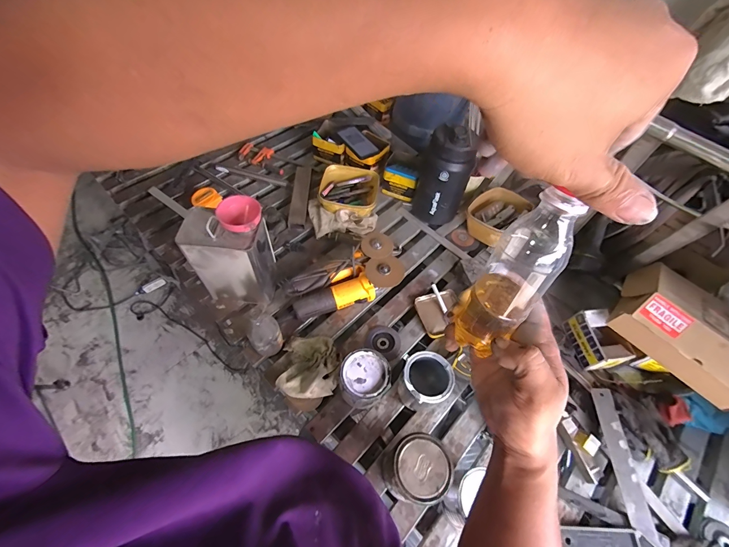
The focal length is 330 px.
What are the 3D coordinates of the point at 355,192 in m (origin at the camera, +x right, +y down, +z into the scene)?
(-0.028, -0.248, 0.993)

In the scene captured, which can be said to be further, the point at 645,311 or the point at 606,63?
the point at 645,311

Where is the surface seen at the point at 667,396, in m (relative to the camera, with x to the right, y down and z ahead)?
(0.686, 0.279, 0.737)

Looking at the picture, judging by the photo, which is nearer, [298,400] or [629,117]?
[629,117]

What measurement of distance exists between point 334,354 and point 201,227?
0.396m

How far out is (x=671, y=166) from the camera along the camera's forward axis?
75.4cm

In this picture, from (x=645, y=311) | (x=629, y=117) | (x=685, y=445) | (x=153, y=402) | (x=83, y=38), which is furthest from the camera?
(x=153, y=402)

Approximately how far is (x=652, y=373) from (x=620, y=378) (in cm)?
9.0

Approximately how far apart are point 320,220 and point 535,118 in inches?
33.48

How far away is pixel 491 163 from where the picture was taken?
0.776 ft

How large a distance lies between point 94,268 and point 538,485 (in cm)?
225.4

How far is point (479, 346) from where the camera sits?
307mm

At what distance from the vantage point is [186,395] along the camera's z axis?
149.9 cm

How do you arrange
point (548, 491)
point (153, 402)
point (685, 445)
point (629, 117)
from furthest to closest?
point (153, 402) → point (685, 445) → point (548, 491) → point (629, 117)

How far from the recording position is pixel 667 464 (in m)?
0.651

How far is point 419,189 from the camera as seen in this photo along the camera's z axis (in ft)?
3.184

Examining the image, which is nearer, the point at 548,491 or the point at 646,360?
the point at 548,491

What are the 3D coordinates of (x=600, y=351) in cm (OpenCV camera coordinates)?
(54.2, 18.0, 74.7)

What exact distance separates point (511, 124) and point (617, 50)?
0.046 metres

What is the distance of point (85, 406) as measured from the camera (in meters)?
1.418

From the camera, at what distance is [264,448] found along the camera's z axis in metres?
0.354

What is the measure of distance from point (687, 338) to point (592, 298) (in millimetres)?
288

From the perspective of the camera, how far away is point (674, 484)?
0.691 meters
